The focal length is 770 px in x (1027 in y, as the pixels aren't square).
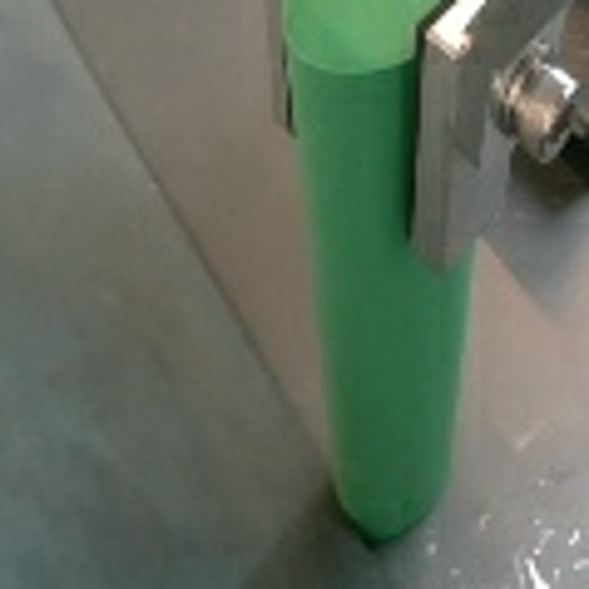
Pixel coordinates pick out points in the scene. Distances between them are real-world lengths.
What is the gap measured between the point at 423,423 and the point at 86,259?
112mm

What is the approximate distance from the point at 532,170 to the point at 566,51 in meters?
0.046

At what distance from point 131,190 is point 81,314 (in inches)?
2.74

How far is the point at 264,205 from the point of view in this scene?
302mm

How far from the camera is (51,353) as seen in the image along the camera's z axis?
0.207 metres

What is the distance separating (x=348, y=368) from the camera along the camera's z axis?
0.180 m

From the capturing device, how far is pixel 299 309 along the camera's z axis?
280 millimetres

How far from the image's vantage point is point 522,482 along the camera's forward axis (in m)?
0.242

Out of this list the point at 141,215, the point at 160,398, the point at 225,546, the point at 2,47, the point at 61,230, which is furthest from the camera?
the point at 2,47

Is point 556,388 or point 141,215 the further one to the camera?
point 141,215

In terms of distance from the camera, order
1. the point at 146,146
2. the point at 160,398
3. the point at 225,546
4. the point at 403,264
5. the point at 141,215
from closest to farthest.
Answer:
the point at 403,264 → the point at 225,546 → the point at 160,398 → the point at 141,215 → the point at 146,146

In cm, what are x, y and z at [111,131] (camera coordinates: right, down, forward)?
(-7.1, -4.8, 30.6)

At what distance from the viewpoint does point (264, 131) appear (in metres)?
0.318

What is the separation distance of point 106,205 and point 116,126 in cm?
4.9

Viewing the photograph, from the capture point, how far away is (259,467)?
0.736ft

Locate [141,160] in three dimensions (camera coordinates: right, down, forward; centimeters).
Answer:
(-5.9, -3.9, 30.5)

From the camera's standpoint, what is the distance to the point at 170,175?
313mm

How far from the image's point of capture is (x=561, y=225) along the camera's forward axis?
282 millimetres

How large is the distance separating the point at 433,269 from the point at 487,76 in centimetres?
3.6

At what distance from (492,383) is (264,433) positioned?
80mm

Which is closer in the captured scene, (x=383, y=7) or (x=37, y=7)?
(x=383, y=7)

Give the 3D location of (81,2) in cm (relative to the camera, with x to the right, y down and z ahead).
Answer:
(-9.8, -10.1, 36.4)

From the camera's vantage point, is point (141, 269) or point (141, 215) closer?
point (141, 269)
